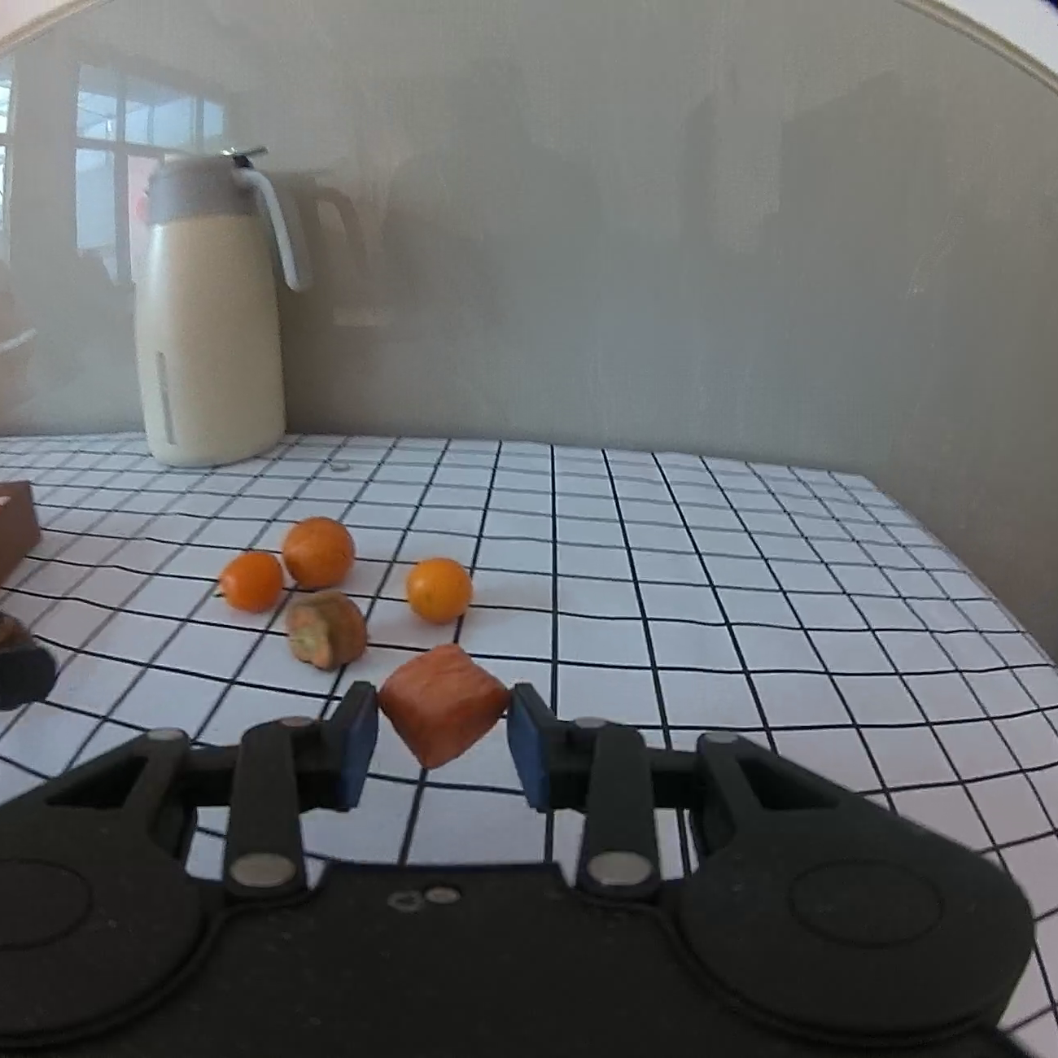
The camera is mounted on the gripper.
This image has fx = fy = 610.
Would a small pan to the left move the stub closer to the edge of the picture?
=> No
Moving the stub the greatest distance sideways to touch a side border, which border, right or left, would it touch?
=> Right
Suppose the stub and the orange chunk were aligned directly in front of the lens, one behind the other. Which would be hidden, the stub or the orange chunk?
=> The stub
